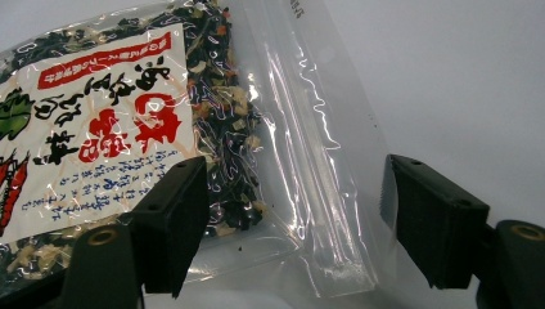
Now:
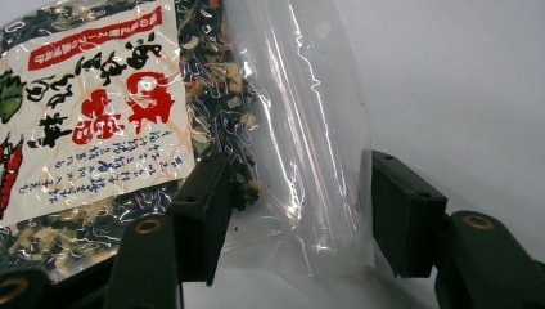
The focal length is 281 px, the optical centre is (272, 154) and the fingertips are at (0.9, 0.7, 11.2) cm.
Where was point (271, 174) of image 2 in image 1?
[275, 194]
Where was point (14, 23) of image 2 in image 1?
[27, 44]
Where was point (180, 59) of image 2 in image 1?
[188, 82]
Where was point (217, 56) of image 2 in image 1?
[224, 79]
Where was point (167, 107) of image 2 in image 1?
[174, 127]
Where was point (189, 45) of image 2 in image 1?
[196, 69]
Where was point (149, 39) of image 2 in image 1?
[158, 62]
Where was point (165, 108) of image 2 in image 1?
[171, 129]
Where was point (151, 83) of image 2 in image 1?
[158, 104]
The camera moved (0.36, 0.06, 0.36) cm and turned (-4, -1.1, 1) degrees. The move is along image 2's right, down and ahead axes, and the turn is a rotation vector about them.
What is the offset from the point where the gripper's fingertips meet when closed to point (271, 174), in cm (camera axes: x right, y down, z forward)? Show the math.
In image 1: (275, 194)
Lens distortion: small
Without the rotation = (275, 194) rotated by (4, 1.1, -1) degrees = (281, 174)
Disparity in x = 281 − 271 = 10 px
Pixels from centre = 281 − 272 = 9 px
Depth = (focal length × move right − pixels from centre × move ahead) / disparity = (281 × 0.36 − 9 × 0.36) / 10 = (101.16 − 3.24) / 10 = 97.92 / 10 = 9.8 cm
Right of the camera = (x − centre x) × depth / focal length = (271 − 272) × 9.8 / 281 = 0.0 cm
Down from the camera = (y − centre y) × depth / focal length = (174 − 154) × 9.8 / 281 = 0.7 cm
Offset = (right, down, depth) − fingertips = (0.0, 0.7, 9.8) − (0.9, 0.7, 11.2) = (-0.9, 0.0, -1.4) cm
Would closing now pinch that exact spot? yes
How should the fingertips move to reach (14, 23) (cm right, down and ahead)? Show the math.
In image 1: (27, 44)
Lens distortion: small, but the parallax is too slight for a reliable depth
Estimated depth ≈ 16.2 cm
Right of the camera = (x − centre x) × depth / focal length = (14 − 272) × 16.2 / 281 = -14.9 cm
Down from the camera = (y − centre y) × depth / focal length = (23 − 154) × 16.2 / 281 = -7.6 cm
Offset = (right, down, depth) − fingertips = (-14.9, -7.6, 16.2) − (0.9, 0.7, 11.2) = (-15.8, -8.3, 5.0) cm
Would closing now pinch that exact spot? no
